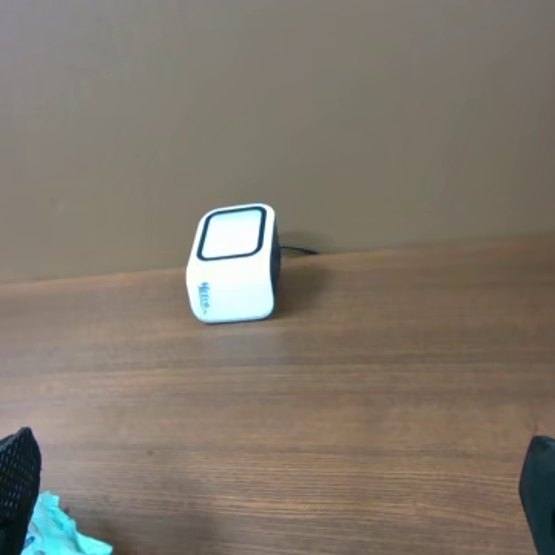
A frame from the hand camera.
Give the lateral move that would center the gripper on the small white box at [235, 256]. Report lengths in centimetres. -> Left 4.9 centimetres.
How far into the scene is the small white box, counting from the camera? Report lengths in centimetres. -> 51.2 centimetres.
